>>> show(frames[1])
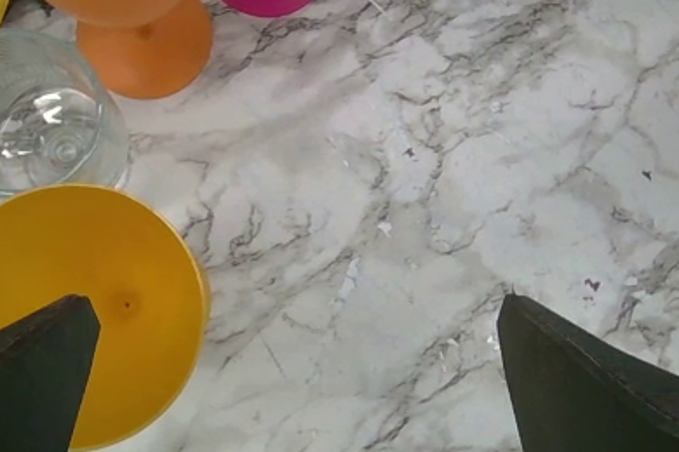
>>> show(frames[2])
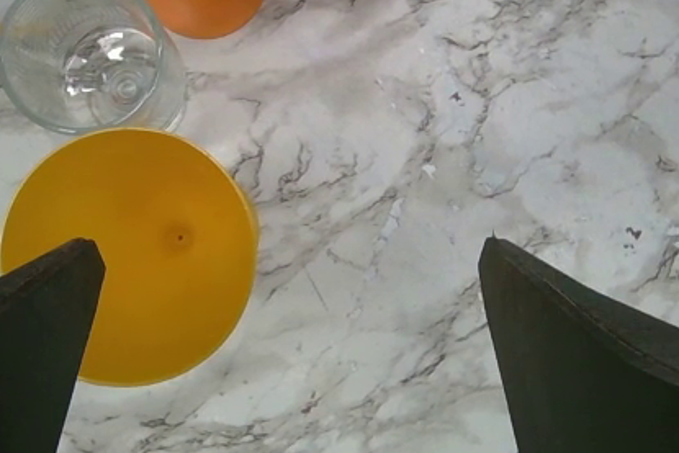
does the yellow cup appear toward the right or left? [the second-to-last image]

Left

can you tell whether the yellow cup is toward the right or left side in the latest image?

Left

